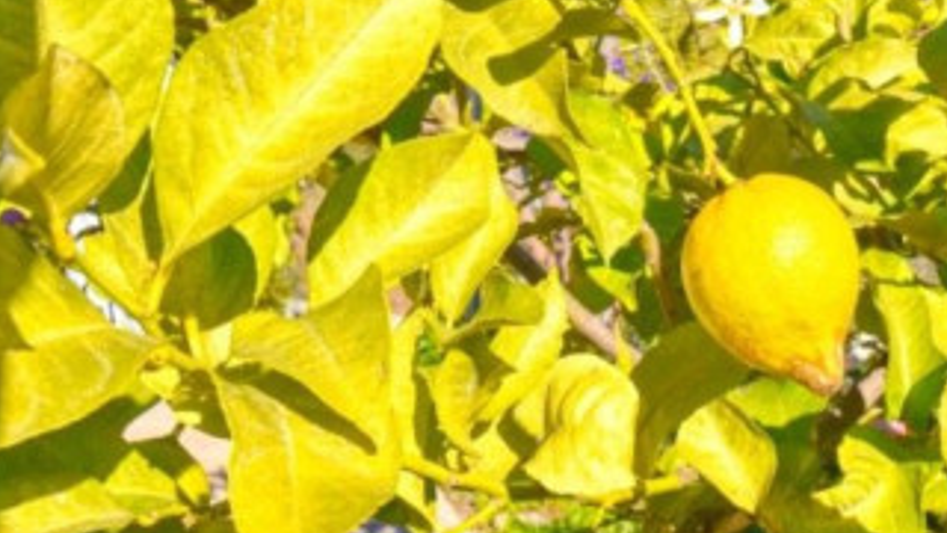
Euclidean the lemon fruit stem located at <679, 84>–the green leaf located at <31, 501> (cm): 26.2
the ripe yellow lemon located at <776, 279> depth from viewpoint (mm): 614
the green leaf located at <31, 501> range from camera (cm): 56.8
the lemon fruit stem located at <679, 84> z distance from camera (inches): 25.7
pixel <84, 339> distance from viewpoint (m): 0.474
